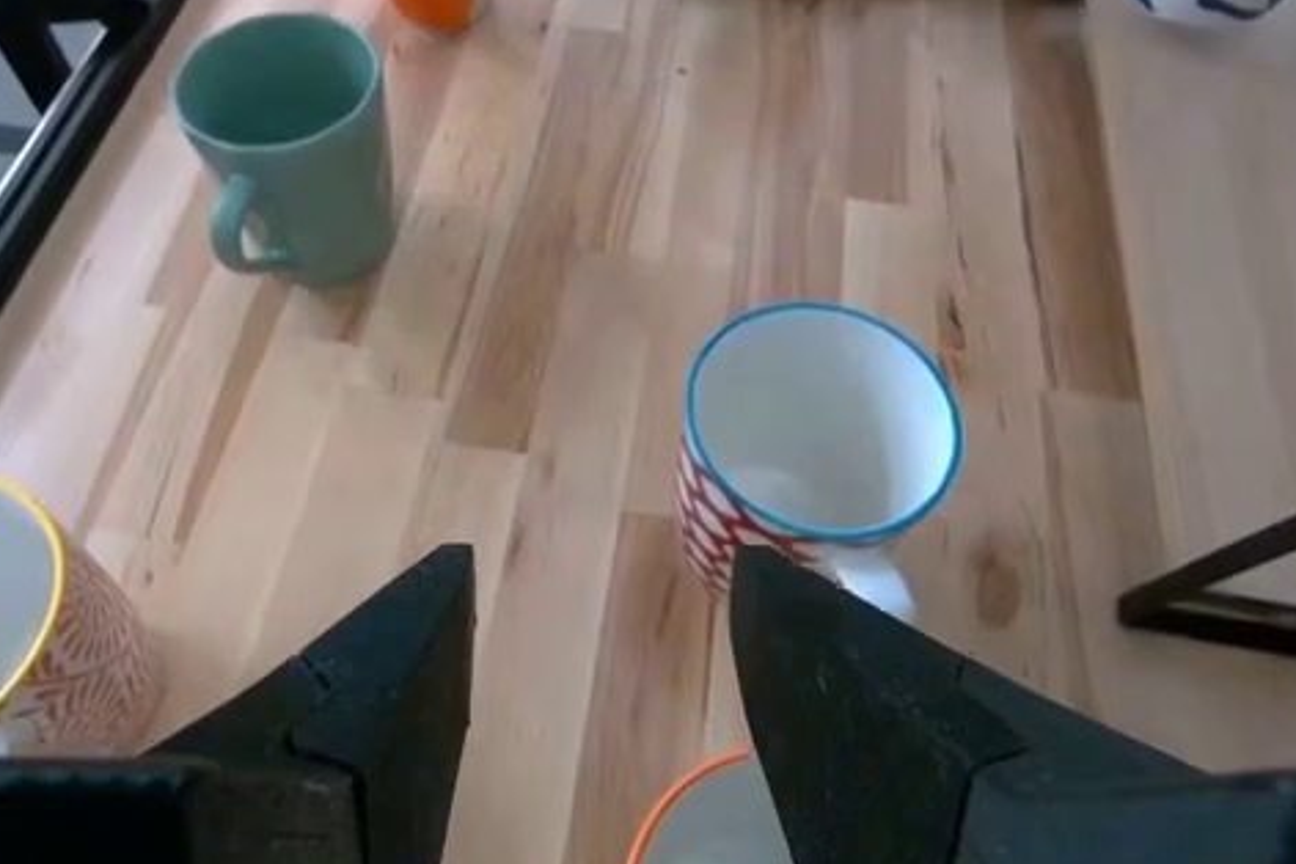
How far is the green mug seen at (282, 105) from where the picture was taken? 42.7cm
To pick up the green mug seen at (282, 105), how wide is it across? 7.5cm
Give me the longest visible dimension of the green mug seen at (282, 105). 11.8cm
